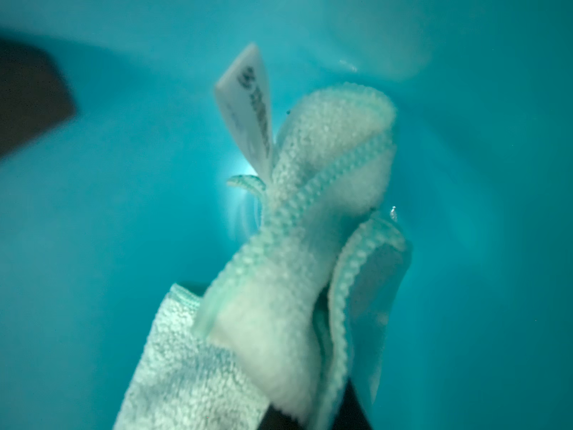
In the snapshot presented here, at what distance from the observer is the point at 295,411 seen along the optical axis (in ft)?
0.206

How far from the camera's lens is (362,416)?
5.8cm

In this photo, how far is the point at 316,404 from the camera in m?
0.064

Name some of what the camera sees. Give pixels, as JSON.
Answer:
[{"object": "pale mint cloth", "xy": [300, 223]}]

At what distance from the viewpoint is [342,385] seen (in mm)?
66

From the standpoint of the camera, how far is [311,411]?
0.205 ft

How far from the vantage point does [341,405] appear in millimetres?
62
